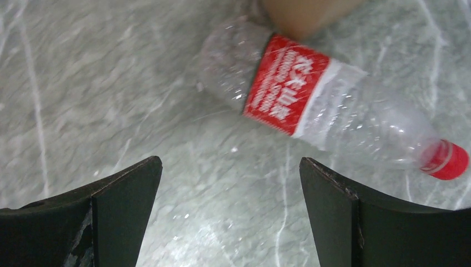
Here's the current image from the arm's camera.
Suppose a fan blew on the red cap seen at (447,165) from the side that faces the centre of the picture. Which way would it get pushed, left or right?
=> right
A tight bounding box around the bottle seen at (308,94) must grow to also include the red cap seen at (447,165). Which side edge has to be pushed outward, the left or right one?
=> right
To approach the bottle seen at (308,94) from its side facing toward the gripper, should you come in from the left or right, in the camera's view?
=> left
